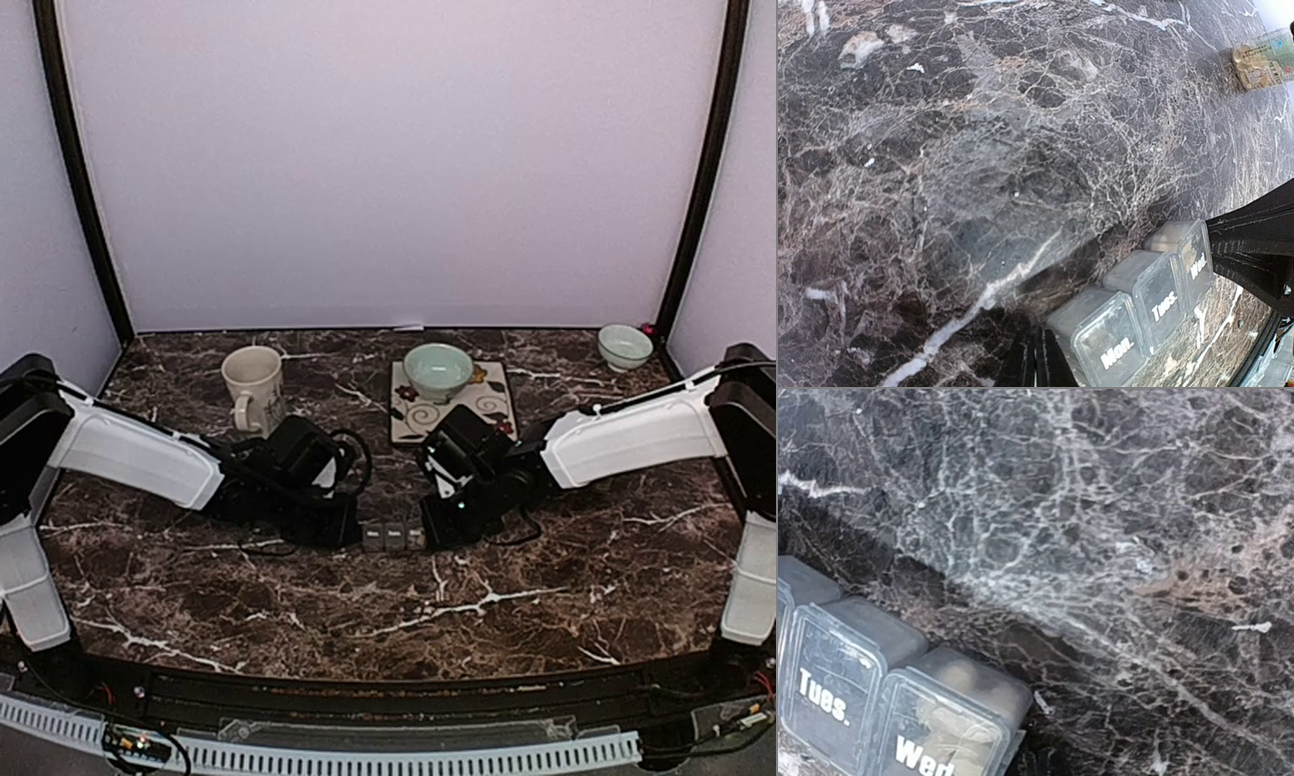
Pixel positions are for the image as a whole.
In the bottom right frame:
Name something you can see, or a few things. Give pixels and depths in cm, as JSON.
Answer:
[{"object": "pill box", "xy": [835, 679], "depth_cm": 8.6}]

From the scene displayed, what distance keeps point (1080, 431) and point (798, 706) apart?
0.092 m

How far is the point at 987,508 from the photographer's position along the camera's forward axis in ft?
0.306

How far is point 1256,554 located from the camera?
0.078 metres

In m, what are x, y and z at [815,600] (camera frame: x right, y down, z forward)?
(-0.051, 0.005, 0.090)

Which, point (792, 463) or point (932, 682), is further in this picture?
point (792, 463)

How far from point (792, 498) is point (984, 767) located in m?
0.094

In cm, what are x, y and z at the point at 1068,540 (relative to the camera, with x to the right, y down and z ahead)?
(0.7, -0.9, 8.9)

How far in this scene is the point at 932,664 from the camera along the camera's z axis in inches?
3.47

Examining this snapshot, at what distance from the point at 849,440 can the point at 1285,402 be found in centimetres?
10.6

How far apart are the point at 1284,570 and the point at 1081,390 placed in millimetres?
56

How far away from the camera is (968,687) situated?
3.33 inches

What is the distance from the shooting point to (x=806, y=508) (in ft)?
0.361

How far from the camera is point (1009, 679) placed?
0.096 metres

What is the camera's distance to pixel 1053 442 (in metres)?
0.086

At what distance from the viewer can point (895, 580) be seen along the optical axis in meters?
0.104

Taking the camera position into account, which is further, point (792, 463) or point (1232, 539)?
point (792, 463)

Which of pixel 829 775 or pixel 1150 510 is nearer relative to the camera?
pixel 1150 510
